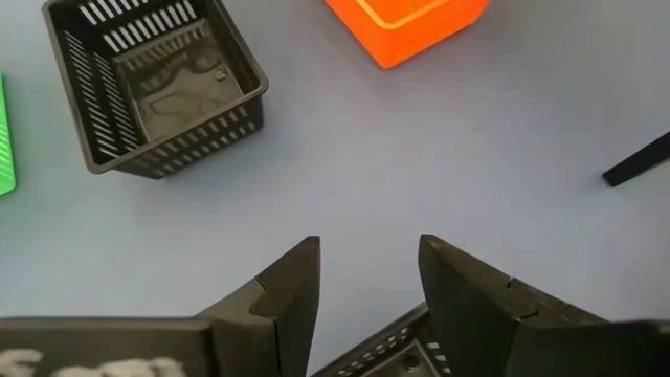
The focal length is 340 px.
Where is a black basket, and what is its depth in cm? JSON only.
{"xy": [165, 82], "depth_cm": 25.8}
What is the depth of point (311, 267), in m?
0.09
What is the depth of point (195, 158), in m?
0.22
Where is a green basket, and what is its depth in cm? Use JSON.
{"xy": [7, 178], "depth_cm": 22.5}
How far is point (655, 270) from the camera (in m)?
0.18
